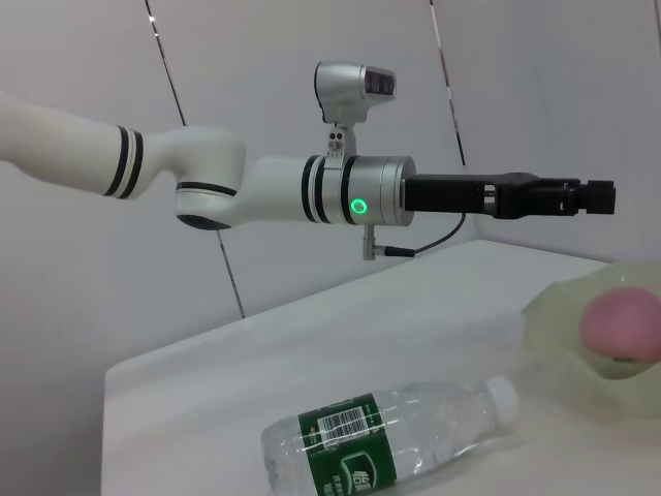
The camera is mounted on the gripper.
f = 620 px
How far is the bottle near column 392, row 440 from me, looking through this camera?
40.9 centimeters.
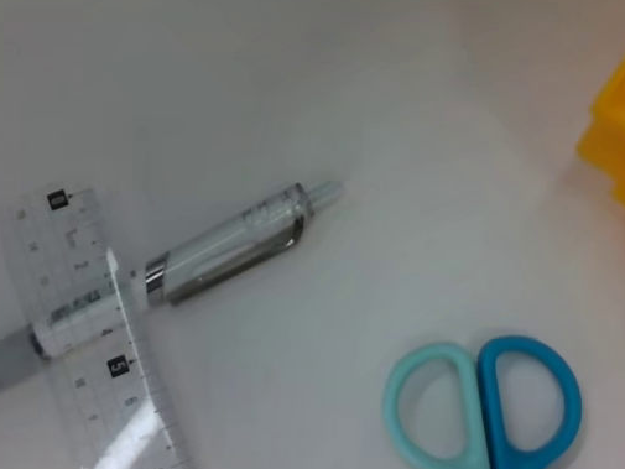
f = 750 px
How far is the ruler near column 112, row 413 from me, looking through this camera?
20.7 centimeters.
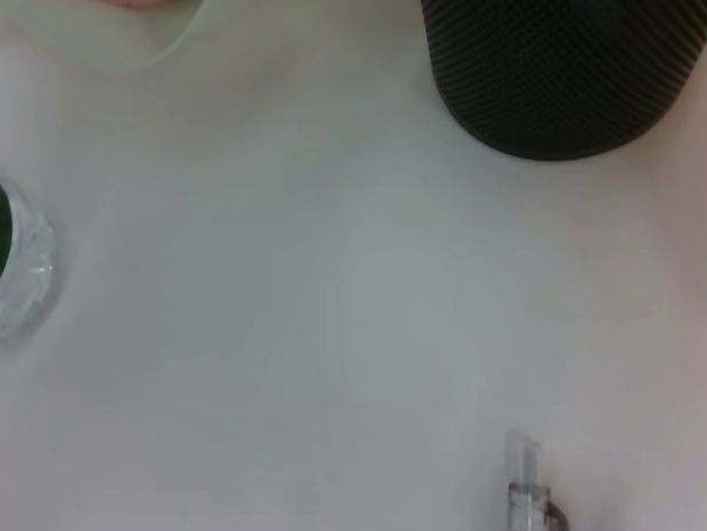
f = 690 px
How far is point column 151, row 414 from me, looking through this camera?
21.7 centimeters.
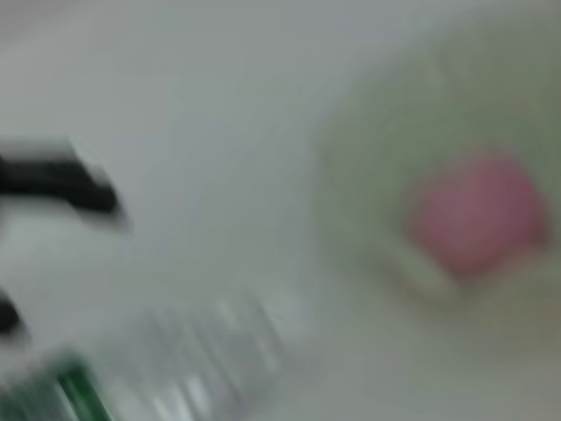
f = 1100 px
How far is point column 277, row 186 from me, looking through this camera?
60.3 centimeters.
